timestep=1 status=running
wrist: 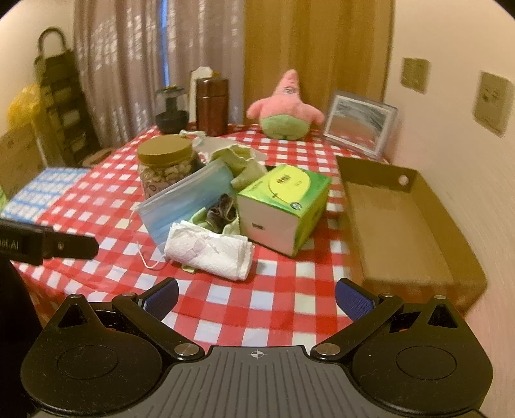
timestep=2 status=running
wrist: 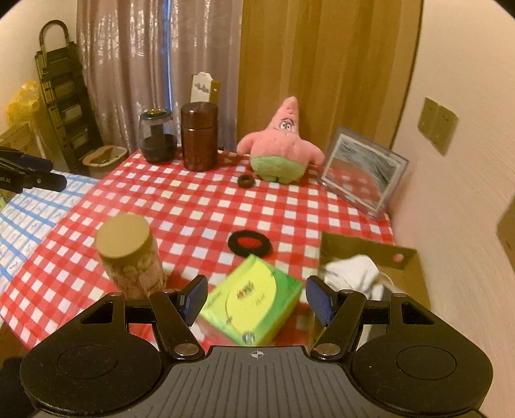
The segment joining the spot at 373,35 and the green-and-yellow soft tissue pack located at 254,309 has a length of 27.6 inches.
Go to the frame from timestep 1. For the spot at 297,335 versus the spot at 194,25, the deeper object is the spot at 194,25.
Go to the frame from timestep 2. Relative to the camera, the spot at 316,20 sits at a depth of 17.9 inches.
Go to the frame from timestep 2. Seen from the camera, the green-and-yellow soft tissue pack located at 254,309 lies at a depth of 11.4 inches.
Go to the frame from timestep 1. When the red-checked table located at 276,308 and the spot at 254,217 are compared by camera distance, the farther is the spot at 254,217.
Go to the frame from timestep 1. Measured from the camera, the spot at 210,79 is 25.7 inches away.
